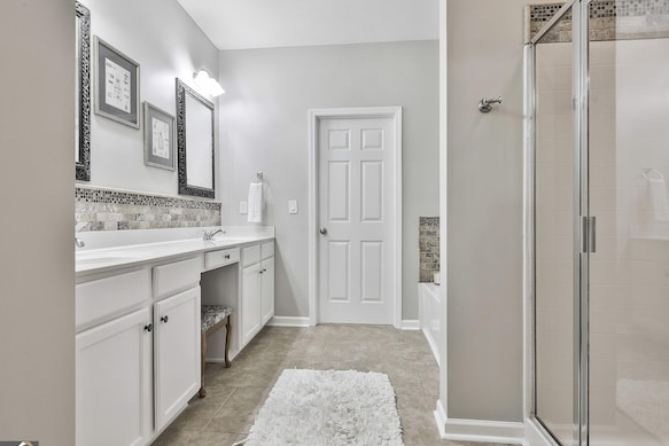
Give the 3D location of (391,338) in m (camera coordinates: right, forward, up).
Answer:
(0.48, 2.88, -0.97)

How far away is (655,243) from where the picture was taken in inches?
44.6

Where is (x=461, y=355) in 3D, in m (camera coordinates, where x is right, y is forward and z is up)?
(0.59, 1.60, -0.62)

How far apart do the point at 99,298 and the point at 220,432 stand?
925mm

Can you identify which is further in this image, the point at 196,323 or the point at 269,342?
the point at 269,342

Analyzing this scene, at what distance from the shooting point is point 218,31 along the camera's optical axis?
2.97 m

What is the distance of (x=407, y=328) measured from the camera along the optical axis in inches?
123

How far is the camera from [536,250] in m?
1.54

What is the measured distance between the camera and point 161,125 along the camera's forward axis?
2.36 meters

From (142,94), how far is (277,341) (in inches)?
80.9

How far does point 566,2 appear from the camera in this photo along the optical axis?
1.41 meters

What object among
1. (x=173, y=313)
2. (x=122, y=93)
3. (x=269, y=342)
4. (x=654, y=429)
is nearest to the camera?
(x=654, y=429)

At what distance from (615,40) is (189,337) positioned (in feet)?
7.08

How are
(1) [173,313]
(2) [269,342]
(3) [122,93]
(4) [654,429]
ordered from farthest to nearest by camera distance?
(2) [269,342], (3) [122,93], (1) [173,313], (4) [654,429]

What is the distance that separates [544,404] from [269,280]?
217 cm

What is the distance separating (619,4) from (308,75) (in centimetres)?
246

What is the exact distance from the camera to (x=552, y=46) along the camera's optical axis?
1.44 meters

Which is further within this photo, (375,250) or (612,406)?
(375,250)

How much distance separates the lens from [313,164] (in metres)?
3.17

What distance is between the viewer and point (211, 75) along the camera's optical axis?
3123mm

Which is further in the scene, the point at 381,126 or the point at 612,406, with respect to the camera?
the point at 381,126

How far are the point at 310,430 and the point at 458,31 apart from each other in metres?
1.96

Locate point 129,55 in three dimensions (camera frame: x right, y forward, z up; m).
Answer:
(-1.25, 2.07, 1.02)
